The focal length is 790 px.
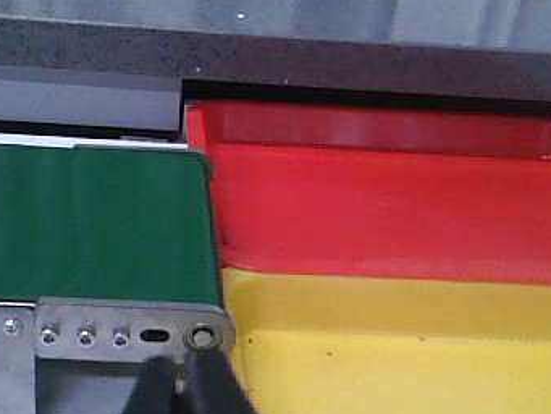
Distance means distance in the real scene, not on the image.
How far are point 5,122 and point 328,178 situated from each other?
0.26 meters

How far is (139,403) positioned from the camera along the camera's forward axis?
0.10m

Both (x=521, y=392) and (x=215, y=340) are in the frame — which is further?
(x=521, y=392)

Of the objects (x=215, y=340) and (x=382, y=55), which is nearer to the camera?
(x=215, y=340)

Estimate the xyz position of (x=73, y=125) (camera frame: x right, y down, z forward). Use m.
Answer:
(-0.163, -0.066, 0.631)

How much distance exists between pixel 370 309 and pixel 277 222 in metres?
0.12

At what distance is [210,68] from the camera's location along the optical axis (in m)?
0.60

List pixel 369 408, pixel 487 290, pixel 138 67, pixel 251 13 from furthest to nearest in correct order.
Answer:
pixel 251 13
pixel 138 67
pixel 487 290
pixel 369 408

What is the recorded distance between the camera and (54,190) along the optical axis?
1.302 ft

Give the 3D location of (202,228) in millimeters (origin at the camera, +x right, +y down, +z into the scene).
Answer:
(-35, 10, 380)

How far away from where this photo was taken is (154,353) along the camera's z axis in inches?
12.64

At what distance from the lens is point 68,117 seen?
0.63 metres

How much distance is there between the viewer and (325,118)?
25.12 inches

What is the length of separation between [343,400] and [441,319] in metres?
0.08

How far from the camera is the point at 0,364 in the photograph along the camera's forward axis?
319 millimetres

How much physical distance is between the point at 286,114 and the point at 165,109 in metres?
0.10

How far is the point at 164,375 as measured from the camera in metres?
0.10

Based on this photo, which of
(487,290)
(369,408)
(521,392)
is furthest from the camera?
(487,290)

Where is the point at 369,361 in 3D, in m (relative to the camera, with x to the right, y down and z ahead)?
(0.047, 0.078, 0.414)

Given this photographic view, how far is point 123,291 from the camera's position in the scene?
0.32 m

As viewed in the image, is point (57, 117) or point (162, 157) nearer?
point (162, 157)

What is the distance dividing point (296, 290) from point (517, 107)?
327 mm

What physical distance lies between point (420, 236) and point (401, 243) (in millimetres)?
17
